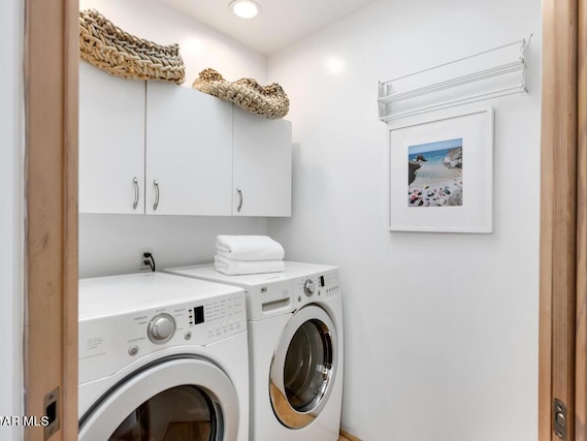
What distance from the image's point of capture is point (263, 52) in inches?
95.1

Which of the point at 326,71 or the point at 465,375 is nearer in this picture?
the point at 465,375

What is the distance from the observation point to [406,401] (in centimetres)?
172

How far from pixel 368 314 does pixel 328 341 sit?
28 cm

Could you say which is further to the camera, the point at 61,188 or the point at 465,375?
the point at 465,375

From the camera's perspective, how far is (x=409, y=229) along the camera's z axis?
1690mm

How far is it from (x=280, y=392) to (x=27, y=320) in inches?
49.5

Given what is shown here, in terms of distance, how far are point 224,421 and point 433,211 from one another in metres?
1.30

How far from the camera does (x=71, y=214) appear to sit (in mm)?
536

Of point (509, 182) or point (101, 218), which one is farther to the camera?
point (101, 218)

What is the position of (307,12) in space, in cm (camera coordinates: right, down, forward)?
(9, -124, 196)

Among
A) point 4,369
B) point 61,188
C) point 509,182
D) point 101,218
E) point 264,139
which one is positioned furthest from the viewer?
point 264,139

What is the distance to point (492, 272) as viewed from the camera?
4.77ft

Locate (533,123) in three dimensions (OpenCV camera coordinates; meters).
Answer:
(1.00, -0.40, 1.34)

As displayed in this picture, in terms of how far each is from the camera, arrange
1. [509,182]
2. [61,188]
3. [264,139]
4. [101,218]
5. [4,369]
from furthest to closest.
1. [264,139]
2. [101,218]
3. [509,182]
4. [61,188]
5. [4,369]

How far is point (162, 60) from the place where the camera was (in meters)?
1.49

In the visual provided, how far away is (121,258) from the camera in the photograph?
1765 millimetres

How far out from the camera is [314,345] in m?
1.83

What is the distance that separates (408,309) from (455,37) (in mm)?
1372

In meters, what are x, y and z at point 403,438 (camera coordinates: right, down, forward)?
(0.58, 1.15, 1.72)

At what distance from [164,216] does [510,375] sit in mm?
1916

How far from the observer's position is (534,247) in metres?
1.34

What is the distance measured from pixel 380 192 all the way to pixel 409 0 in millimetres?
1022
